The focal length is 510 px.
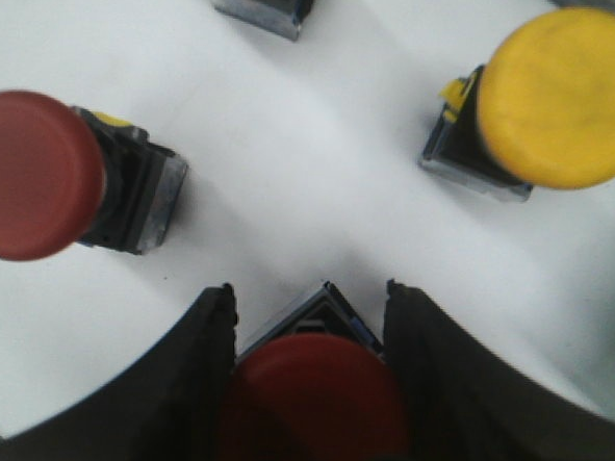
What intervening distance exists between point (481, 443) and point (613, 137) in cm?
7.1

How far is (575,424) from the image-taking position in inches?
2.73

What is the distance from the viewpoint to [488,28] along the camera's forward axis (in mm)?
179

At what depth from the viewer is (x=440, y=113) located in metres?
0.17

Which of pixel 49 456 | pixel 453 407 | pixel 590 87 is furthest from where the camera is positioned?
pixel 590 87

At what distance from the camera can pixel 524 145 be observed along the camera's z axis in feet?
0.35

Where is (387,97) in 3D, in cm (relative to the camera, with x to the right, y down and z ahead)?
(2.9, -4.8, 18.2)

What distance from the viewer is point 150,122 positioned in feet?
0.61

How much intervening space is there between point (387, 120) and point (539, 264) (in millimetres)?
74

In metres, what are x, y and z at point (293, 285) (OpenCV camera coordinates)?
(-0.005, 0.020, 0.186)

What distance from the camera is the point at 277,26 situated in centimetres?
17.3

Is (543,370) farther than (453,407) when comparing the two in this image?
Yes

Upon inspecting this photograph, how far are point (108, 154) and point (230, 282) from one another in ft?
0.23

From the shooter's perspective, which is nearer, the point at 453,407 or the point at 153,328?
the point at 453,407

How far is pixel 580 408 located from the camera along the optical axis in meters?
0.07

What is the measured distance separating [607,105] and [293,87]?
4.17 inches

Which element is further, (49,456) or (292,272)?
(292,272)

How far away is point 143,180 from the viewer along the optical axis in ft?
0.50

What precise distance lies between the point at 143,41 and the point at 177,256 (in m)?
0.08

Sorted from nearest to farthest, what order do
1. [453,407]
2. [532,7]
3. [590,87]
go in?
[453,407], [590,87], [532,7]

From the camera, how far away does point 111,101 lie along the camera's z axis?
187mm

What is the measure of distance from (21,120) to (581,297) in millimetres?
180

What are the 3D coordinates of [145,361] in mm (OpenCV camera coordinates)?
(-28, 22, 88)
